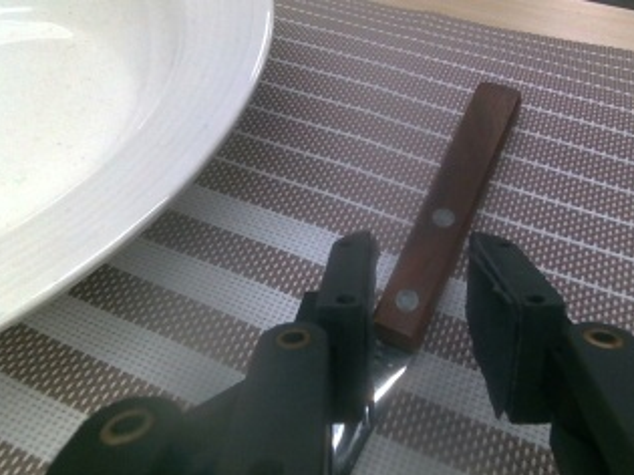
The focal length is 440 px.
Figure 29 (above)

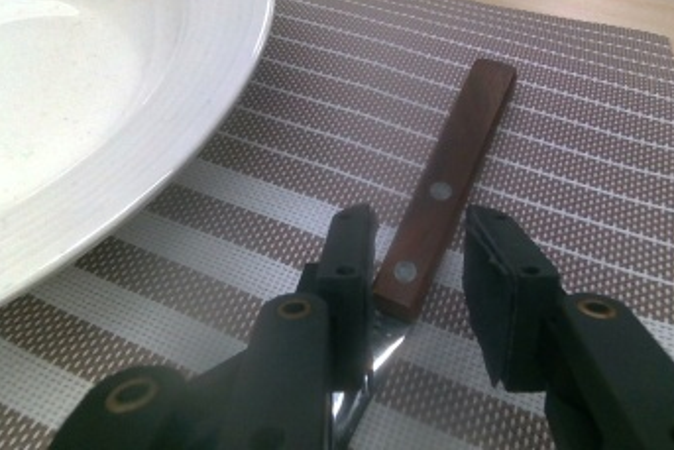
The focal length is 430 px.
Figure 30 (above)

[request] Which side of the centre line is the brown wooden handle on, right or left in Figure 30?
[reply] right
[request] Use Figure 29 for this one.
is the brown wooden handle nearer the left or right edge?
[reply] right
